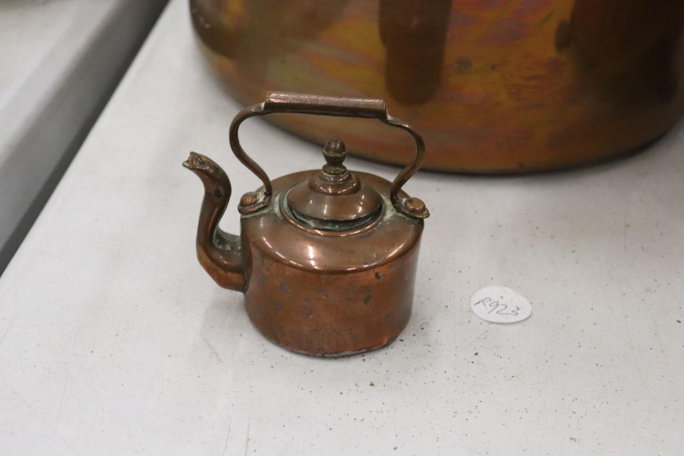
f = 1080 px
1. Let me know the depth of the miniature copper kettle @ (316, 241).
Roughly 14 in.
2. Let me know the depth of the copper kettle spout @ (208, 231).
Roughly 15 in.
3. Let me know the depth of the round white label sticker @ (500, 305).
Roughly 16 in.
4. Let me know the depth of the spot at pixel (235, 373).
Roughly 15 in.
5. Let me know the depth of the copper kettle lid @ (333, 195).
Roughly 14 in.
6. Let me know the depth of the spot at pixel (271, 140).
Roughly 20 in.
